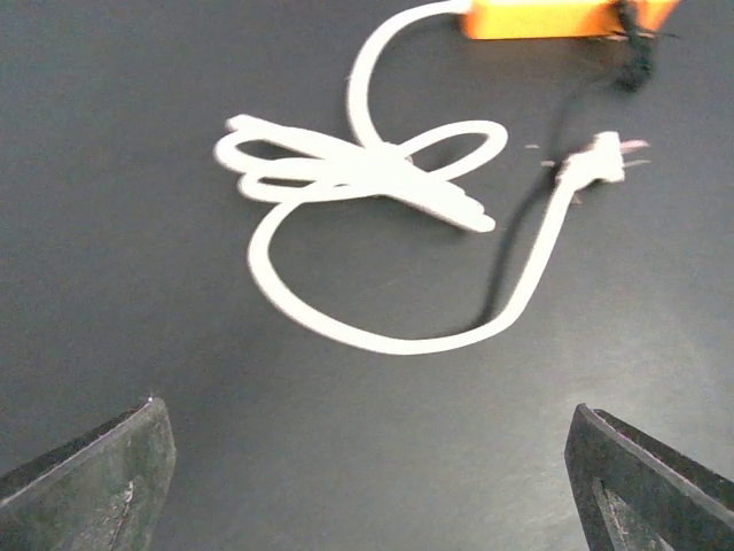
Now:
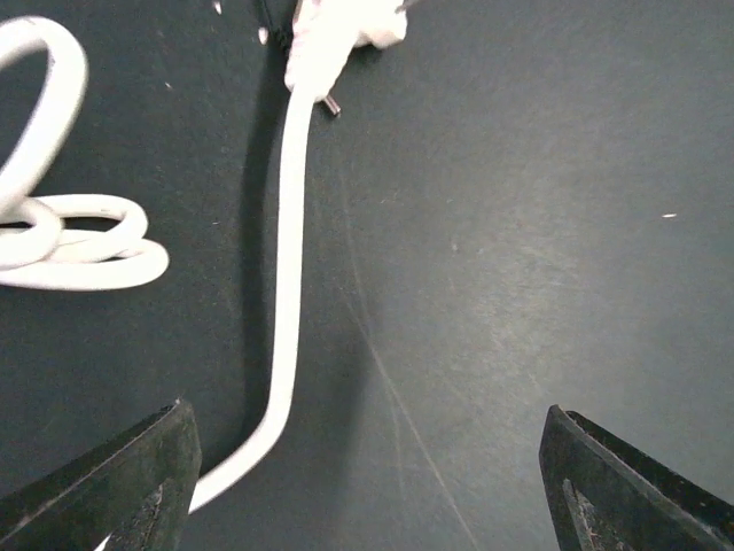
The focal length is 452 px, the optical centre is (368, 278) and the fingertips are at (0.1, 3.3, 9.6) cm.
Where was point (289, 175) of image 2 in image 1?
[551, 220]
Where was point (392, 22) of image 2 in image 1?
[618, 173]
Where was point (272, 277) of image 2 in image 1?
[513, 262]
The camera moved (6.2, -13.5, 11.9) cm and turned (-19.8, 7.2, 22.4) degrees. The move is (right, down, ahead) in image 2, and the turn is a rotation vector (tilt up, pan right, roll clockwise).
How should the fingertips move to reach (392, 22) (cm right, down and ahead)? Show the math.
In image 1: (618, 173)
Lens distortion: small
With the camera's turn undone = (618, 173) rotated by (19.8, -7.2, -22.4) degrees = (491, -93)
Shift in y = -93 - 22 = -115 px
Pixels from centre = -93 - 278 = -371 px
Depth = (focal length · move down - pixels from centre · move ahead) / shift = (452 · (-13.5) - (-371) · 11.9) / (-115) = (-6102 - (-4414.9)) / (-115) = -1687.1 / (-115) = 14.7 cm
Right of the camera = (x - centre x) · depth / focal length = (392 - 368) · 14.7 / 452 = 0.8 cm
Down from the camera = (y - centre y) · depth / focal length = (22 - 278) · 14.7 / 452 = -8.3 cm
From the fingertips = (right, down, depth) - fingertips = (0.8, -8.3, 14.7) - (0.1, 3.3, 9.6) = (0.7, -11.6, 5.1) cm
Between the fingers? no
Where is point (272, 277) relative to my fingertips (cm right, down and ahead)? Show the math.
In image 1: (513, 262)
Lens distortion: small
With the camera's turn undone = (513, 262) rotated by (19.8, -7.2, -22.4) degrees = (414, 55)
Shift in y = 55 - 277 = -222 px
Pixels from centre = 55 - 278 = -223 px
Depth = (focal length · move down - pixels from centre · move ahead) / shift = (452 · (-13.5) - (-223) · 11.9) / (-222) = (-6102 - (-2653.7)) / (-222) = -3448.3 / (-222) = 15.5 cm
Right of the camera = (x - centre x) · depth / focal length = (272 - 368) · 15.5 / 452 = -3.3 cm
Down from the camera = (y - centre y) · depth / focal length = (277 - 278) · 15.5 / 452 = 0.0 cm
From the fingertips = (right, down, depth) - fingertips = (-3.3, 0.0, 15.5) - (0.1, 3.3, 9.6) = (-3.4, -3.3, 5.9) cm
Between the fingers? no
